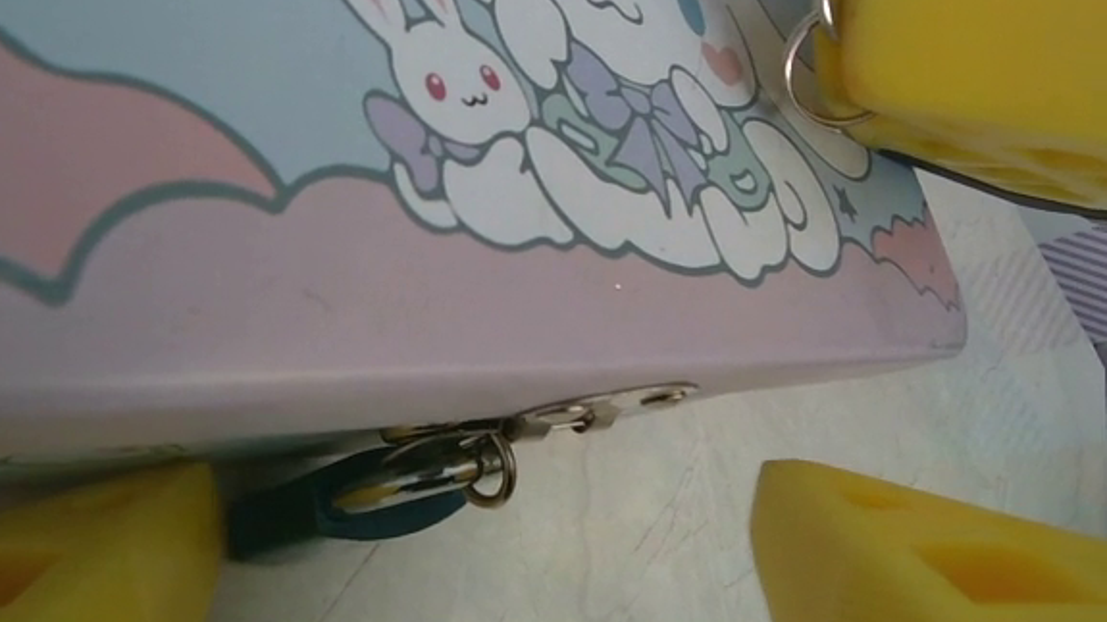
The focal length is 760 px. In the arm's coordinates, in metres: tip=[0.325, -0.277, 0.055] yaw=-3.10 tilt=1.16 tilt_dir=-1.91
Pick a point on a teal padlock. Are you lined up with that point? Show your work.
Teal padlock: pixel (334, 495)
Going straight down, the gripper lands at: (331, 541)
Gap right in the image ≈ -0.015 m
Gap up in the image ≈ 0.001 m
Image right, in the arm's axes = (cos(yaw), sin(yaw)) = (cos(-3.10), sin(-3.10)) = (-0.999, -0.042)
Image up, in the arm's axes = (-sin(yaw), cos(yaw)) = (0.042, -0.999)
Move = gap right × image right + gap up × image up = -0.015 × (-0.999, -0.042) + 0.001 × (0.042, -0.999) = (0.015, 0.000) m
Target = tip + move = (0.325, -0.277) + (0.015, 0.000) = (0.340, -0.277) m
Length of the move = √(0.015² + 0.000²) = 0.015 m
Lined up (within 0.02 m)? 0.015 < 0.02, so yes
